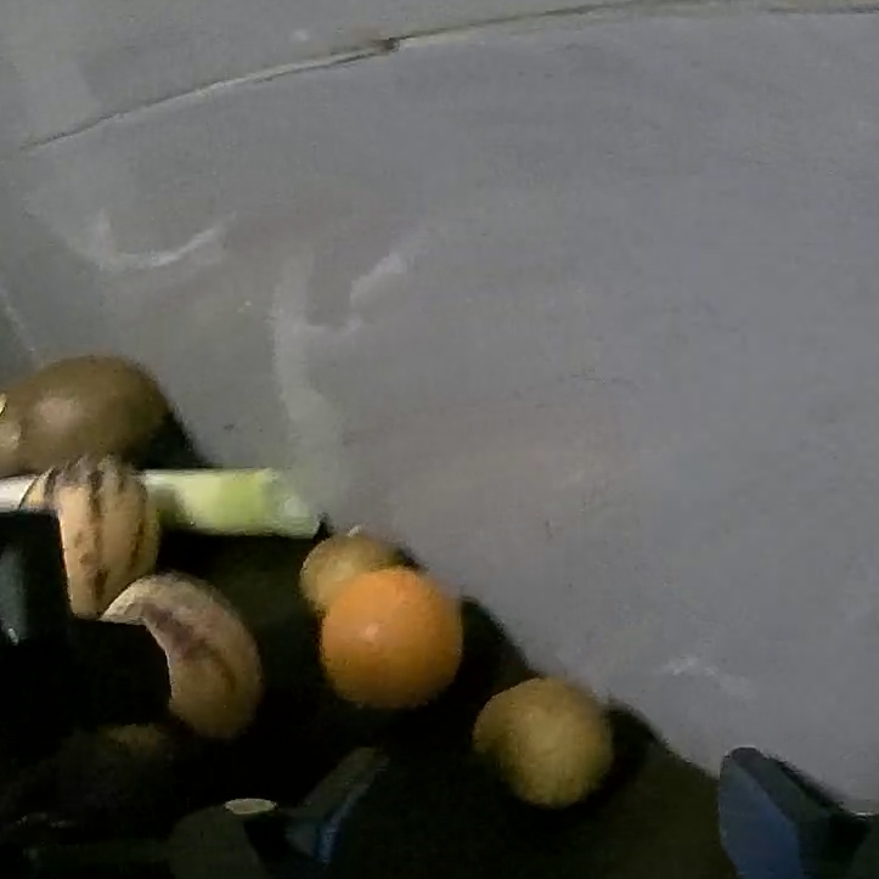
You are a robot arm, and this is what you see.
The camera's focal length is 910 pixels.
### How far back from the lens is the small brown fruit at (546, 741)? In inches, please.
About 6.7 in

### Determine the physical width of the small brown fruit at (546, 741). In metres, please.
About 0.025 m

